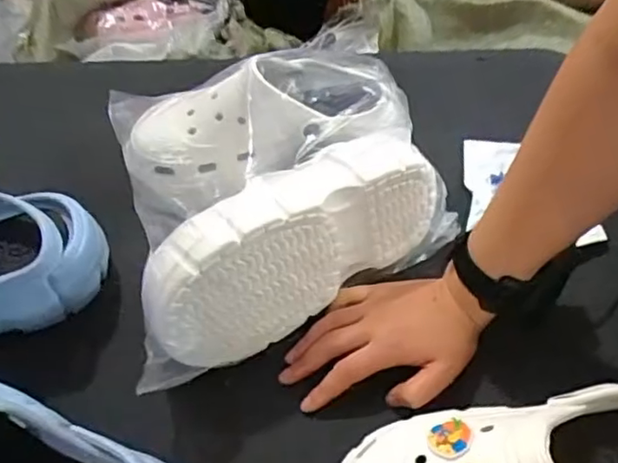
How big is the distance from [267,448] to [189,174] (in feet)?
0.773

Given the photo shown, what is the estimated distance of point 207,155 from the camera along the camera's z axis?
1.686ft

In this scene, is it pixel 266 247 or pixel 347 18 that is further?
pixel 347 18

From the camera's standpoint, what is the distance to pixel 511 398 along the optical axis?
1.503ft

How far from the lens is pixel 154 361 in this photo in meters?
0.412

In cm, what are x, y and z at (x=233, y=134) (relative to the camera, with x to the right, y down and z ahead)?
(-6.5, -8.3, 51.2)

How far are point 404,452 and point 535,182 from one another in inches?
7.16

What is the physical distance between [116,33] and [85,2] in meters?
0.075

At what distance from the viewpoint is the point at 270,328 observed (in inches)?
18.03

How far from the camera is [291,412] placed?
453 mm

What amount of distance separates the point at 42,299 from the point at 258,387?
17.9 cm

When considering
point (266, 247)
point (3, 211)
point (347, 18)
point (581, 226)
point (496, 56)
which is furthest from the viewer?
point (347, 18)

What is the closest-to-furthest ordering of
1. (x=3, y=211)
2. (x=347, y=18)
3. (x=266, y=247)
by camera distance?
(x=266, y=247)
(x=3, y=211)
(x=347, y=18)

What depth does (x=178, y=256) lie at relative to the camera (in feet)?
1.370

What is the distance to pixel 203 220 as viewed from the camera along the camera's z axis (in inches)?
16.89

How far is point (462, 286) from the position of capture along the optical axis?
1.455 ft

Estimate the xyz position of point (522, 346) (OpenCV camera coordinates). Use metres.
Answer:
(0.170, 0.092, 0.470)

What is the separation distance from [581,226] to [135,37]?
1.033 metres

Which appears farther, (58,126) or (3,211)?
(58,126)

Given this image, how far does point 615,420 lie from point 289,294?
0.241 meters

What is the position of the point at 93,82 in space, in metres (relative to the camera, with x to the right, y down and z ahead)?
(-0.248, -0.171, 0.697)

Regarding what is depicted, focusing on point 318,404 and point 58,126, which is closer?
point 318,404

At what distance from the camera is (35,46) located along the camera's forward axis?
106.4 centimetres
